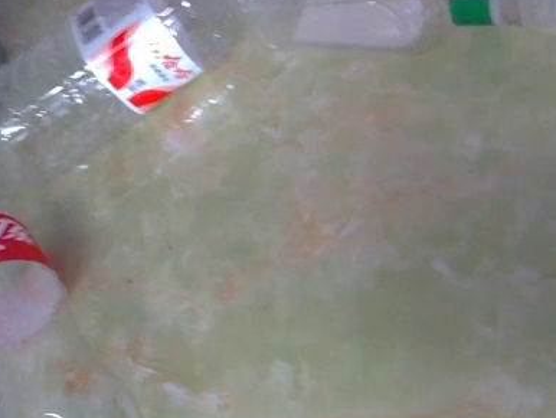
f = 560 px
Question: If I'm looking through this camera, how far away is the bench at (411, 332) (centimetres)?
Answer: 23.8 centimetres

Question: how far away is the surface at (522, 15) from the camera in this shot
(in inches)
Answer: 9.8 inches

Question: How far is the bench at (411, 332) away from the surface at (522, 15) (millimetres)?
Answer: 148 millimetres

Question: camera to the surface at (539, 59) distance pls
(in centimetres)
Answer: 26.5 centimetres

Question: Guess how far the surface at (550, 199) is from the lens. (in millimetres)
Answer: 235 millimetres

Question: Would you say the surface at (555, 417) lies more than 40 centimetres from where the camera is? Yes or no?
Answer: No

